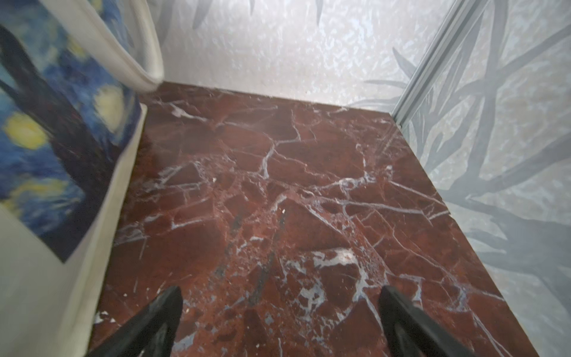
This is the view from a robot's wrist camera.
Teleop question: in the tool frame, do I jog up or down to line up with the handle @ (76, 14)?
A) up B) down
A
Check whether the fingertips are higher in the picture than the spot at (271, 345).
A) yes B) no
A
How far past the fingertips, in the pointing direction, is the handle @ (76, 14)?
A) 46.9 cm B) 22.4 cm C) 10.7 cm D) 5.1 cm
D
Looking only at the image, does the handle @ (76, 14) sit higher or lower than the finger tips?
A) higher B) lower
A
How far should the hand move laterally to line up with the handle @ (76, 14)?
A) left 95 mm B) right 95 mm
A
